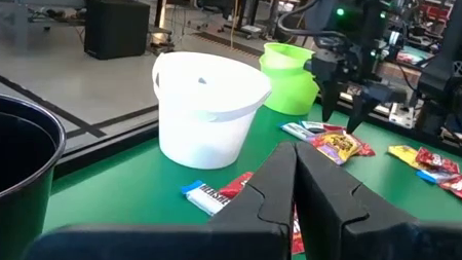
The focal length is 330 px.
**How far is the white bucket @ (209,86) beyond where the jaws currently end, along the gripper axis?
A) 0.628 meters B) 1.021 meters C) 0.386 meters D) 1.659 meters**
C

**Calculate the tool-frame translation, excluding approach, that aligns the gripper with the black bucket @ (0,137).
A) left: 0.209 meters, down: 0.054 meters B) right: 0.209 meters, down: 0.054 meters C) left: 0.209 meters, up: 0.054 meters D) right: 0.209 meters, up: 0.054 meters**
A

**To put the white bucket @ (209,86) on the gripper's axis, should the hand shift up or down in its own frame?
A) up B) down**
B

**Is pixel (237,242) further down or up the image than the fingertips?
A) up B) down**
B

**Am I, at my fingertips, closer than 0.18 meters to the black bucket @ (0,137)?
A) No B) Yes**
A

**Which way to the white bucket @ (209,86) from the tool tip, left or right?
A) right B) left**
B

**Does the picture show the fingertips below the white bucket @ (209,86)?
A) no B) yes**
B

